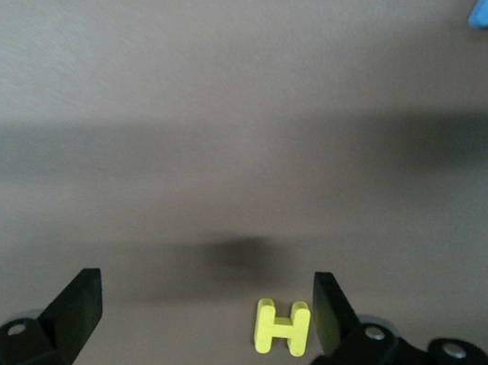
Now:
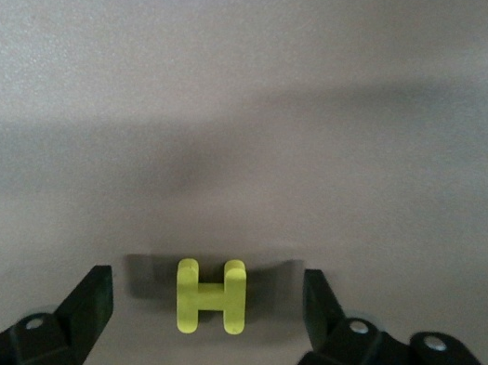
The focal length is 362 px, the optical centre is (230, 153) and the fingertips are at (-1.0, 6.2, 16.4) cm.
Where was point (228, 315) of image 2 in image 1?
[294, 341]
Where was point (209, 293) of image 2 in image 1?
[282, 325]
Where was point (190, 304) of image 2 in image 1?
[266, 331]
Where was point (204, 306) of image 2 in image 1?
[277, 334]
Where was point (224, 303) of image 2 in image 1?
[292, 332]
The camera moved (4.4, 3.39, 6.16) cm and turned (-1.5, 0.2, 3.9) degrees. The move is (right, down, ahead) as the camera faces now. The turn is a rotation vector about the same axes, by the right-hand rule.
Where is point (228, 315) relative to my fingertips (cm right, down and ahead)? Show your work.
Match in image 1: (294, 341)
Lens distortion: small
With the camera's turn undone = (294, 341) rotated by (1.5, -0.2, -3.9) degrees = (304, 324)
Shift in x = 304 - 228 = 76 px
Pixels from centre = 304 - 230 = 74 px
Depth = (focal length × move right - pixels from centre × move ahead) / shift = (362 × 4.4 - 74 × 6.16) / 76 = (1592.8 - 455.84) / 76 = 1136.96 / 76 = 15.0 cm
Right of the camera = (x - centre x) × depth / focal length = (228 - 230) × 15.0 / 362 = -0.1 cm
Down from the camera = (y - centre y) × depth / focal length = (315 - 153) × 15.0 / 362 = 6.7 cm
Offset = (right, down, depth) - fingertips = (-0.1, 6.7, 15.0) - (-1.0, 6.2, 16.4) = (0.9, 0.5, -1.4) cm
Between the fingers? yes
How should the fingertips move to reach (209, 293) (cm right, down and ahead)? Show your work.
Match in image 1: (282, 325)
Lens distortion: small
With the camera's turn undone = (282, 325) rotated by (1.5, -0.2, -3.9) degrees = (291, 310)
Shift in x = 291 - 209 = 82 px
Pixels from centre = 291 - 230 = 61 px
Depth = (focal length × move right - pixels from centre × move ahead) / shift = (362 × 4.4 - 61 × 6.16) / 82 = (1592.8 - 375.76) / 82 = 1217.04 / 82 = 14.8 cm
Right of the camera = (x - centre x) × depth / focal length = (209 - 230) × 14.8 / 362 = -0.9 cm
Down from the camera = (y - centre y) × depth / focal length = (293 - 153) × 14.8 / 362 = 5.7 cm
Offset = (right, down, depth) - fingertips = (-0.9, 5.7, 14.8) - (-1.0, 6.2, 16.4) = (0.1, -0.5, -1.6) cm
Between the fingers? yes
